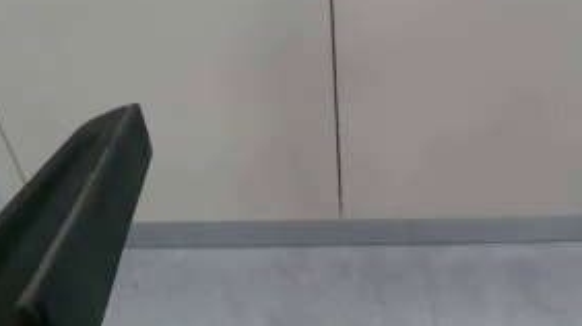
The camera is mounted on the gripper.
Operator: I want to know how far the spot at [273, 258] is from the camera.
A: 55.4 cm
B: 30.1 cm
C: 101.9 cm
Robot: C
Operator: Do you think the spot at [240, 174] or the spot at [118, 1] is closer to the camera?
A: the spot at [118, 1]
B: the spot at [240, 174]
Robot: A
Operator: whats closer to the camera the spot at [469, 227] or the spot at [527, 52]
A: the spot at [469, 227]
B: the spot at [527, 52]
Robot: B
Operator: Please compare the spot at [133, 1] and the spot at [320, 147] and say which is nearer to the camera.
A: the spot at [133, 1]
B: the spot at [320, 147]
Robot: A
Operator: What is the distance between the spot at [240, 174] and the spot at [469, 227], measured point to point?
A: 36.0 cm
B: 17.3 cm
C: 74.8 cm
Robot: A
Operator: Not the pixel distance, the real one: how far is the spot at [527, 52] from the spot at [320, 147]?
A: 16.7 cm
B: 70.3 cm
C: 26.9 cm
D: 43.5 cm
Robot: C
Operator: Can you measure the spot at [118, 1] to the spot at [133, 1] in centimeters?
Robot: 1.5 cm
